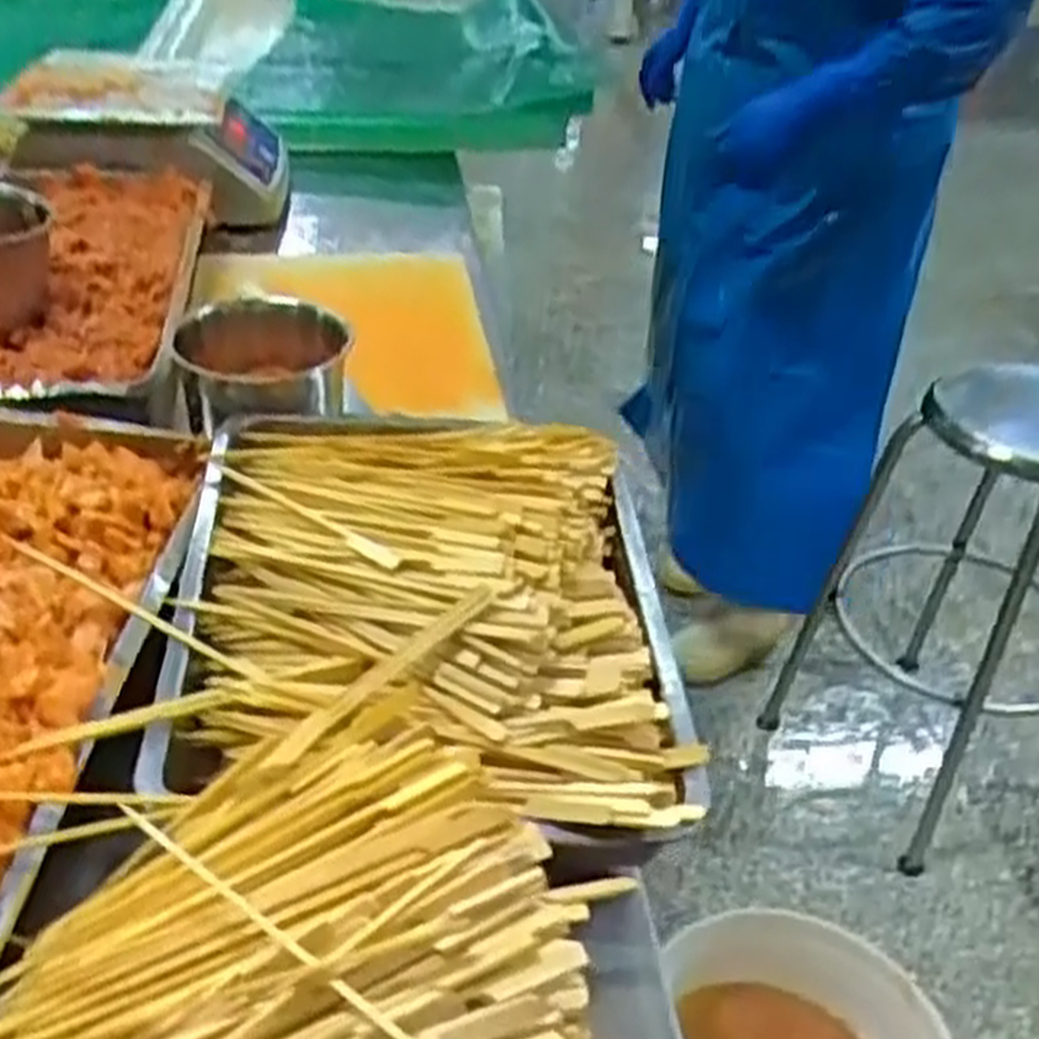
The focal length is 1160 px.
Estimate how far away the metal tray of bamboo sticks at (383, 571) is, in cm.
71.1
